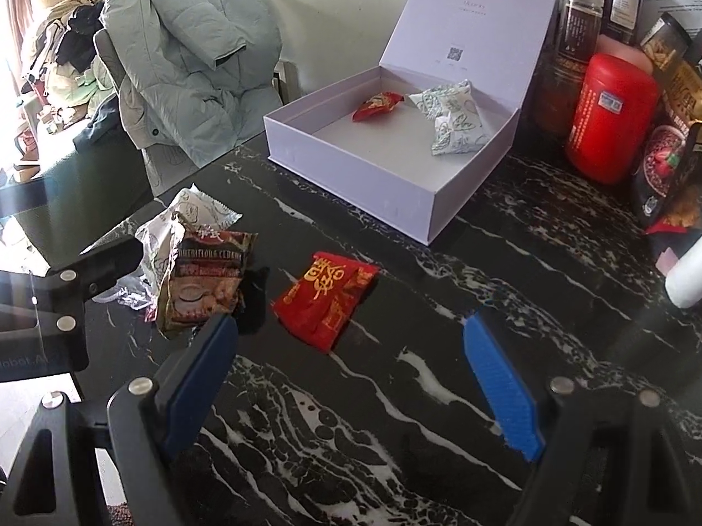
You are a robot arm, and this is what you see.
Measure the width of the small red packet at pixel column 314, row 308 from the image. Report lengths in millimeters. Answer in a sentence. That'd be about 45 mm.
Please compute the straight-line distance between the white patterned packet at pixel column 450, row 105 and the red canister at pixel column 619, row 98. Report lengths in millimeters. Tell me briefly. Roughly 210 mm.
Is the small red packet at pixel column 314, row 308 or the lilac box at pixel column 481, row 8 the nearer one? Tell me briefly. Looks like the small red packet.
